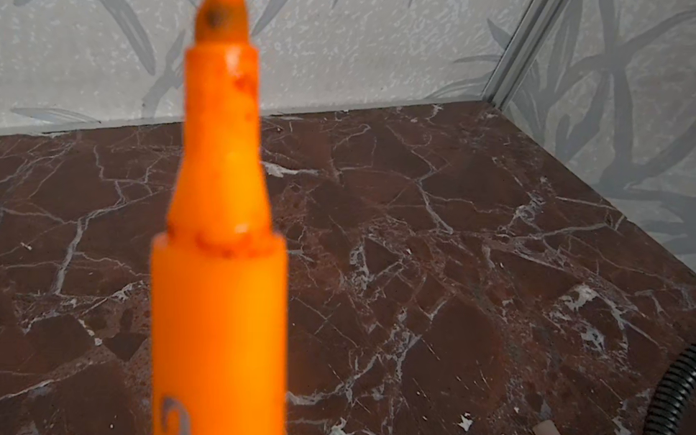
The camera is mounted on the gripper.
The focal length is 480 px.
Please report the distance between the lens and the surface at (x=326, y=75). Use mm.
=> 700 millimeters or so.
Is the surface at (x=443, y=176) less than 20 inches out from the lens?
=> no
